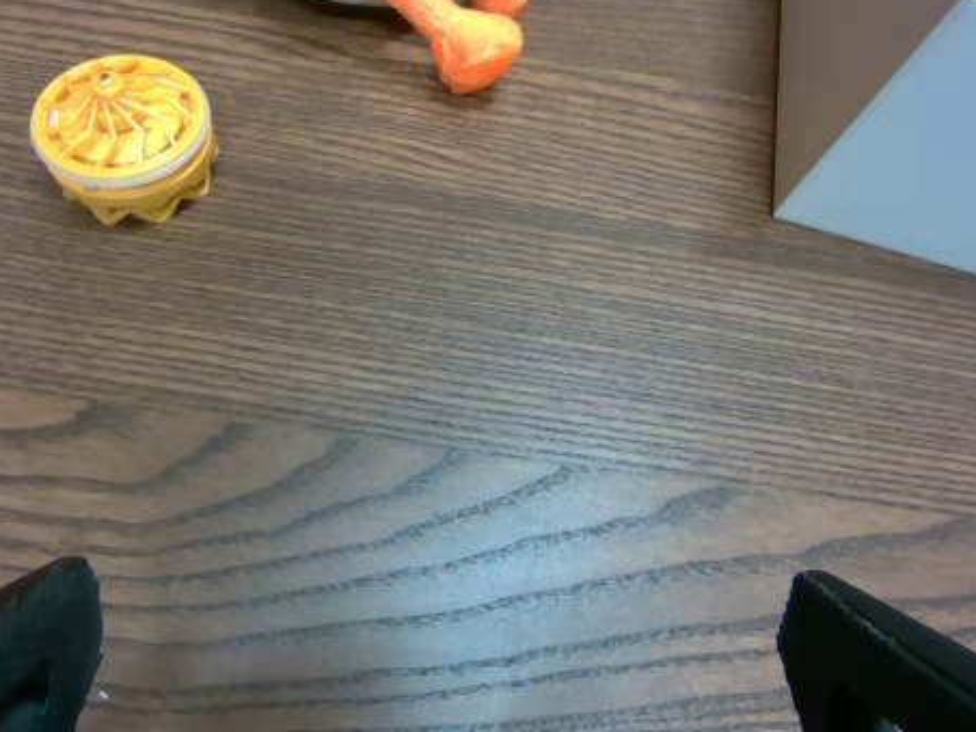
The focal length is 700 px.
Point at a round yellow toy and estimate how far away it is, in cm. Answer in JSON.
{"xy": [124, 139], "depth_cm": 20.2}
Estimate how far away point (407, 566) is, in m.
0.183
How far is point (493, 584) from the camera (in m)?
0.184
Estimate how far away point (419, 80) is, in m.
0.261
